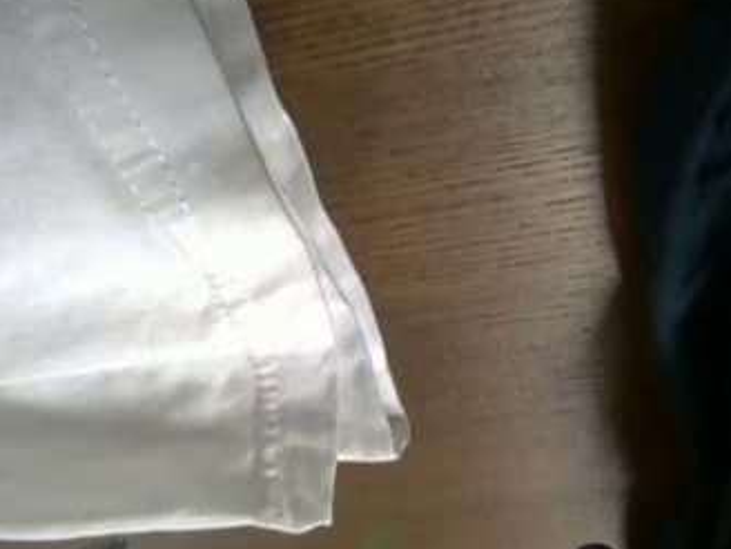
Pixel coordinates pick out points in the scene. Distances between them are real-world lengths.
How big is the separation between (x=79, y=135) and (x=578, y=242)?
0.099 meters

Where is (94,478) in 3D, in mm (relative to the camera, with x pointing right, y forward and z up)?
(-70, 184, -53)

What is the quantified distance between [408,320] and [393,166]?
0.042m

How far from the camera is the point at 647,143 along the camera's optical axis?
12.5cm

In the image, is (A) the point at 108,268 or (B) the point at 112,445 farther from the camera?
(B) the point at 112,445

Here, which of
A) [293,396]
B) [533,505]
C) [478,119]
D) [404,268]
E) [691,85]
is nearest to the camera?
[691,85]

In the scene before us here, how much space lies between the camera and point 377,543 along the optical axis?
23.4cm

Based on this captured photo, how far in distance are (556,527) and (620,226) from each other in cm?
12.2

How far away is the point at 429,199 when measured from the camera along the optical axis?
0.466 ft

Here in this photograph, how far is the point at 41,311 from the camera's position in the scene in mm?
151

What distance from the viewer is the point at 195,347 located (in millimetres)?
162

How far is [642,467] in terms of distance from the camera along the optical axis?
20.6 cm

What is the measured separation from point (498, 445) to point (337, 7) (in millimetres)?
127

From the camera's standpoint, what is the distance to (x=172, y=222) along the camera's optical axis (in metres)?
0.143

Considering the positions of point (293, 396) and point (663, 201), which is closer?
point (663, 201)

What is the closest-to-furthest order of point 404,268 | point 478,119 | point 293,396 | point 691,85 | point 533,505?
point 691,85
point 478,119
point 404,268
point 293,396
point 533,505

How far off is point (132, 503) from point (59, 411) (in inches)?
1.24

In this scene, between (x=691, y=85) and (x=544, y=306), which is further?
(x=544, y=306)

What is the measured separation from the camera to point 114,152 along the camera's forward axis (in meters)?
0.132

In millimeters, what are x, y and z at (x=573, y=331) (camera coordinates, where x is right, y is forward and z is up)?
(48, 168, -13)

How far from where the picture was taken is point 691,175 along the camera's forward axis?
0.113 meters

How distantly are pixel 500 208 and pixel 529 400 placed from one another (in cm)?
6.3

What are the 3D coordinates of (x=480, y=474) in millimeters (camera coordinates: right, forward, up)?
(33, 207, -58)
